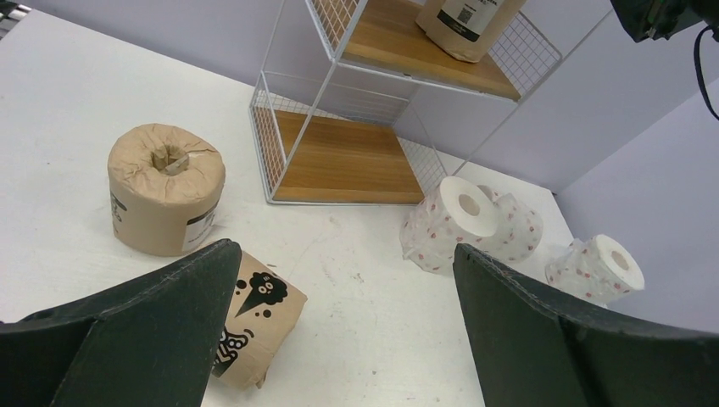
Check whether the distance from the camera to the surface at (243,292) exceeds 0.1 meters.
yes
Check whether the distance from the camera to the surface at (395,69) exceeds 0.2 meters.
yes
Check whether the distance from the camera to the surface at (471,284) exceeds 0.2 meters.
no
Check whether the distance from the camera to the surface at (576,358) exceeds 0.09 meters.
no
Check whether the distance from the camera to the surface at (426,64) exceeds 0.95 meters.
no
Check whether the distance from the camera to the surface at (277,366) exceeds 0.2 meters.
yes
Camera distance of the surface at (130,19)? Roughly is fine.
0.57 meters
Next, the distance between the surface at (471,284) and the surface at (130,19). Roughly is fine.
0.67 meters
